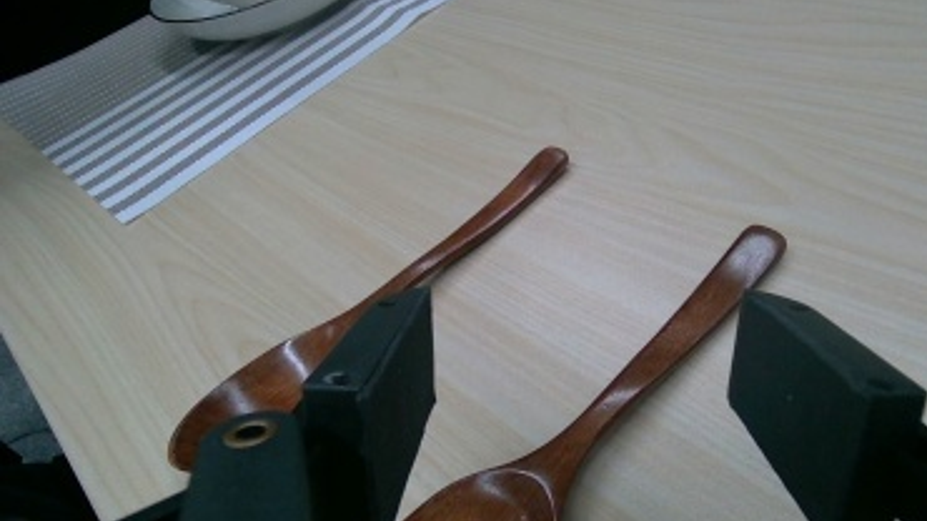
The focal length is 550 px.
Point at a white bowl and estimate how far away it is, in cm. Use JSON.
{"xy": [216, 21], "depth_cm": 37.7}
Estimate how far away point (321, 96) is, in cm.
33.6
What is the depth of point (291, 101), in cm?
33.9
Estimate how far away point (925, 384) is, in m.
0.15
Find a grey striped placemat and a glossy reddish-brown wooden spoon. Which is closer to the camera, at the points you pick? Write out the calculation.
Grey striped placemat: at (139, 111), depth ≈ 37.9 cm
Glossy reddish-brown wooden spoon: at (264, 386), depth ≈ 19.1 cm
Compare the depths: 19.1 < 37.9
Closer to the camera: glossy reddish-brown wooden spoon
